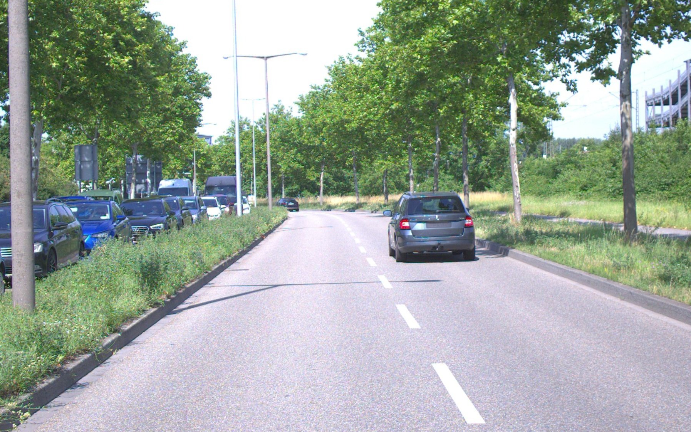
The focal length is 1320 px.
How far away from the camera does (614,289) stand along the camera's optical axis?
18683 millimetres

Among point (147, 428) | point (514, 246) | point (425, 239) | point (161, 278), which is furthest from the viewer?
point (514, 246)

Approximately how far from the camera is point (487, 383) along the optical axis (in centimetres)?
1019

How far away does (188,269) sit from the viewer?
19.5 meters

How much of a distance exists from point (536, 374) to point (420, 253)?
1606 cm

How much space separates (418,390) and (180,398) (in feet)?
5.77

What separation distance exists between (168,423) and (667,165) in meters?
58.6

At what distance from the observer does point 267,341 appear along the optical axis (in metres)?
13.1

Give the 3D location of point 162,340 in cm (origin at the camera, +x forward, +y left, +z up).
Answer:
(1329, 184, -125)

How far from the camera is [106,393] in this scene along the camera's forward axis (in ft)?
32.7

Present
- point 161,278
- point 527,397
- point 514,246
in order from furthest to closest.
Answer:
point 514,246, point 161,278, point 527,397

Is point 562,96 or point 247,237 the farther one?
point 562,96

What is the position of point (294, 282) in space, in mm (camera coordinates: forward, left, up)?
(21018, 809, -1055)

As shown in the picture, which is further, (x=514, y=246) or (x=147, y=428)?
(x=514, y=246)

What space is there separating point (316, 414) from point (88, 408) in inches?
64.6

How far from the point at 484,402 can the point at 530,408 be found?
0.40 m

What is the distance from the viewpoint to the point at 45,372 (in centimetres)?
940

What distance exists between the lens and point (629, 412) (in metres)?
8.87

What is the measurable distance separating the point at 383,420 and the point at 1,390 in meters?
2.51

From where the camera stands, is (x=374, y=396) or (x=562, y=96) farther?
(x=562, y=96)

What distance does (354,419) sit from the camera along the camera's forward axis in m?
8.76

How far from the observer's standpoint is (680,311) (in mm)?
15302

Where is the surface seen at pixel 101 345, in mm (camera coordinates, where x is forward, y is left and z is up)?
(11791, 2187, -1150)
